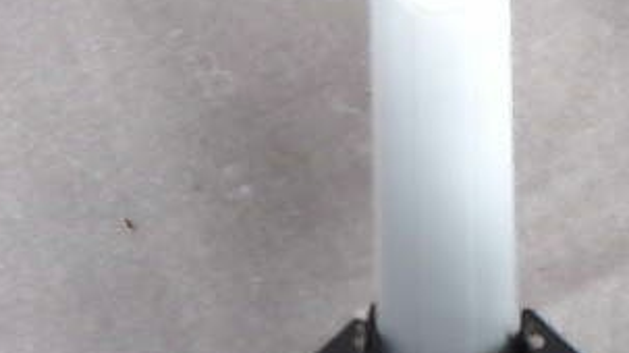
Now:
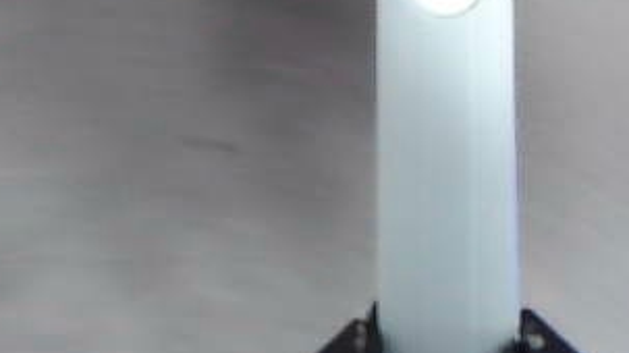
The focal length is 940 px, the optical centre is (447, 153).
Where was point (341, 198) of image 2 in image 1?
out of view
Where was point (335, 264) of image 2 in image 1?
out of view
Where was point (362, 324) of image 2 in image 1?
on the gripper
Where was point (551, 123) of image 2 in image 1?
out of view
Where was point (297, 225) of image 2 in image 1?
out of view
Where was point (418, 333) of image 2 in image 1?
moved
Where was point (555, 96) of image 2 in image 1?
out of view
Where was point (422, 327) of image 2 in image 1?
moved
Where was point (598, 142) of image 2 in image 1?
out of view
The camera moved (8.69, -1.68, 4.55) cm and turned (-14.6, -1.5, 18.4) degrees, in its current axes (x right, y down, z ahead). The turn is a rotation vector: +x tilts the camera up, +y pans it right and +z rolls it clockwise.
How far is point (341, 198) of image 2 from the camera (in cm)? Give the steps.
Same point in image 1: out of view, so can't triangulate
Depth ≈ 30.9 cm
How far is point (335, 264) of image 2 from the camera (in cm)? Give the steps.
Same point in image 1: out of view, so can't triangulate
Depth ≈ 30.7 cm
